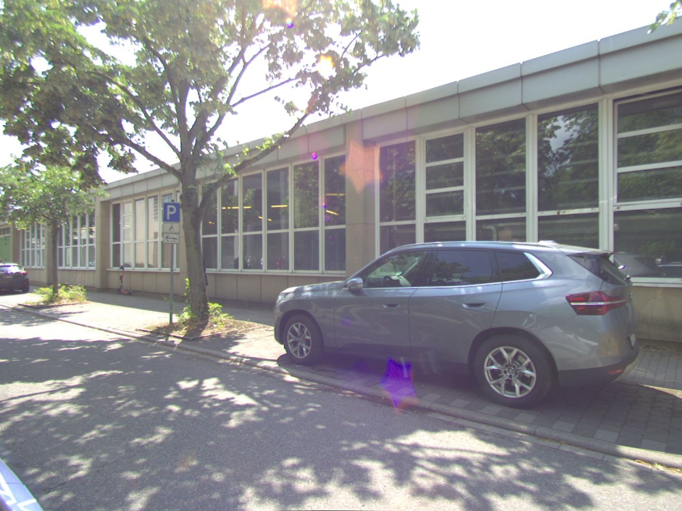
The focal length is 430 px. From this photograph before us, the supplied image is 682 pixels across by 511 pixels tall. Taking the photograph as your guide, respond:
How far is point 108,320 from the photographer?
1104cm

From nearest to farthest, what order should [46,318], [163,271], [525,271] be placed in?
[525,271] → [46,318] → [163,271]

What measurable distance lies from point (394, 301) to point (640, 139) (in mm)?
5551

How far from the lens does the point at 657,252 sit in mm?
6851

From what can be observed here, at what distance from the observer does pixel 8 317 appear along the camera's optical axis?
12.3 m

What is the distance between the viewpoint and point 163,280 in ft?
53.8

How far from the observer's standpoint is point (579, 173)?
25.9 feet

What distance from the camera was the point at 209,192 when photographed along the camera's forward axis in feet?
28.4

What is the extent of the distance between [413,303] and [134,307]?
11828 mm

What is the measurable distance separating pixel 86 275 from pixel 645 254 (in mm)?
23087

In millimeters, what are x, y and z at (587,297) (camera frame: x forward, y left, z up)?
(3972, -2267, -380)

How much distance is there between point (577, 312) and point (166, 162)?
847cm

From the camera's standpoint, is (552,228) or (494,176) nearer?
(552,228)

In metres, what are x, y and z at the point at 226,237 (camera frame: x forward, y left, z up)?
(14.11, 3.82, 0.58)

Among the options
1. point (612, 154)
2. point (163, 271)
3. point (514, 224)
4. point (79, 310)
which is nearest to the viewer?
point (612, 154)

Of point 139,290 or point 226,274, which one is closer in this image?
point 226,274

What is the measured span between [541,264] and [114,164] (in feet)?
32.7

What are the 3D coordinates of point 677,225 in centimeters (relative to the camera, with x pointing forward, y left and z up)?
(689, -535, 47)

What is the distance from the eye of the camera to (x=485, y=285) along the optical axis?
14.6 feet

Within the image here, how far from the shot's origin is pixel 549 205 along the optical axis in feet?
25.8

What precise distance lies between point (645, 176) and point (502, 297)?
489 cm

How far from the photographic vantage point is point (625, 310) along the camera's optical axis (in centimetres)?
377

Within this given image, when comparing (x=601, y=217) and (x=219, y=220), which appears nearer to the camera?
(x=601, y=217)
